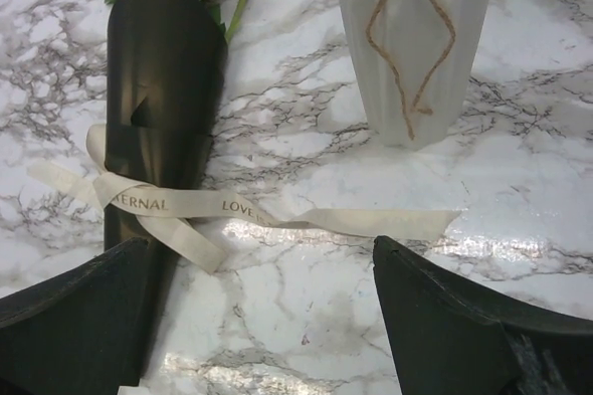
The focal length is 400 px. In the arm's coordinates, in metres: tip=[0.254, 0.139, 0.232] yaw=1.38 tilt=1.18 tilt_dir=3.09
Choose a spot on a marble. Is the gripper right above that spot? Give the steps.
Marble: pixel (272, 344)
Where the gripper would land: (347, 283)
Error right in the image ≈ -0.072 m
Error up in the image ≈ -0.051 m
Image right, in the arm's axes = (cos(yaw), sin(yaw)) = (cos(1.38), sin(1.38)) = (0.190, 0.982)
Image up, in the arm's axes = (-sin(yaw), cos(yaw)) = (-0.982, 0.190)
Move = error right · image right + error up · image up = -0.072 · (0.190, 0.982) + (-0.051) · (-0.982, 0.190) = (0.036, -0.080) m
Target = tip + move = (0.254, 0.139) + (0.036, -0.080) = (0.290, 0.059) m
Distance to move = √(0.036² + (-0.080)²) = 0.088 m
Lined up (within 0.02 m)? 0.088 ≥ 0.02, so no
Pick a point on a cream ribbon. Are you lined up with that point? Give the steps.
Cream ribbon: pixel (163, 210)
Where the gripper would land: (347, 283)
Error right in the image ≈ -0.152 m
Error up in the image ≈ 0.066 m
Image right, in the arm's axes = (cos(yaw), sin(yaw)) = (cos(1.38), sin(1.38)) = (0.190, 0.982)
Image up, in the arm's axes = (-sin(yaw), cos(yaw)) = (-0.982, 0.190)
Move = error right · image right + error up · image up = -0.152 · (0.190, 0.982) + 0.066 · (-0.982, 0.190) = (-0.094, -0.137) m
Target = tip + move = (0.254, 0.139) + (-0.094, -0.137) = (0.160, 0.002) m
Distance to move = √((-0.094)² + (-0.137)²) = 0.166 m
Lined up (within 0.02 m)? 0.166 ≥ 0.02, so no
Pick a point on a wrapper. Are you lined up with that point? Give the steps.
Wrapper: pixel (167, 46)
Where the gripper would land: (347, 283)
Error right in the image ≈ -0.146 m
Error up in the image ≈ 0.223 m
Image right, in the arm's axes = (cos(yaw), sin(yaw)) = (cos(1.38), sin(1.38)) = (0.190, 0.982)
Image up, in the arm's axes = (-sin(yaw), cos(yaw)) = (-0.982, 0.190)
Move = error right · image right + error up · image up = -0.146 · (0.190, 0.982) + 0.223 · (-0.982, 0.190) = (-0.247, -0.101) m
Target = tip + move = (0.254, 0.139) + (-0.247, -0.101) = (0.007, 0.038) m
Distance to move = √((-0.247)² + (-0.101)²) = 0.267 m
Lined up (within 0.02 m)? 0.267 ≥ 0.02, so no
